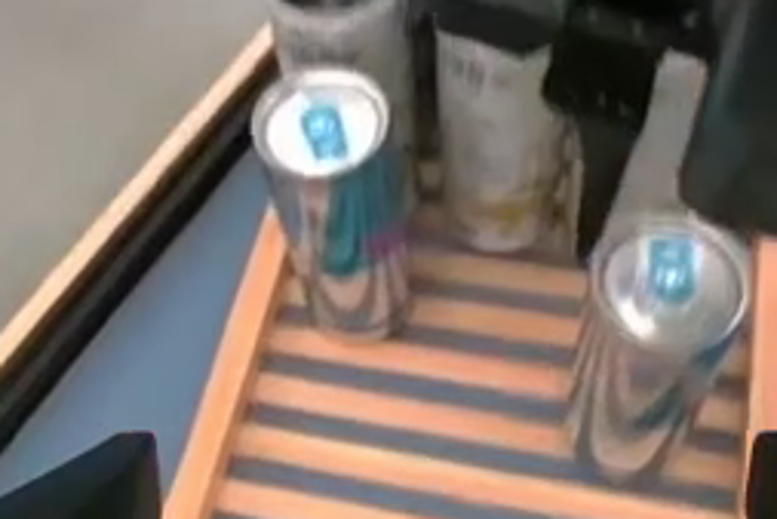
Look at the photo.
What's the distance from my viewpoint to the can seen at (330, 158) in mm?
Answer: 370 mm
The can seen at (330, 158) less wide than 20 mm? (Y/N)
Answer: N
